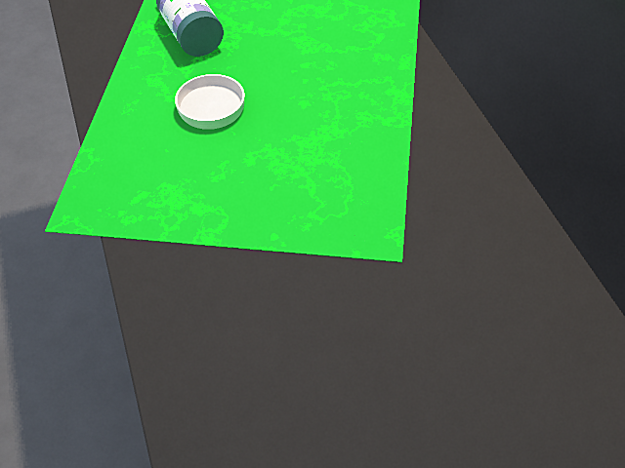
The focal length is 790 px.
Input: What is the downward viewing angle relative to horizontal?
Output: 51 deg.
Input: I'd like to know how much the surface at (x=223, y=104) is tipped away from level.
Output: 0 deg.
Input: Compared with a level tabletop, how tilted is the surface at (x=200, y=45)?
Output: 90 deg.
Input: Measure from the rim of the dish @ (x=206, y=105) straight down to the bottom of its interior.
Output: 1.5cm.
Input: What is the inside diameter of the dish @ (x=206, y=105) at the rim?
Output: 8.6cm.
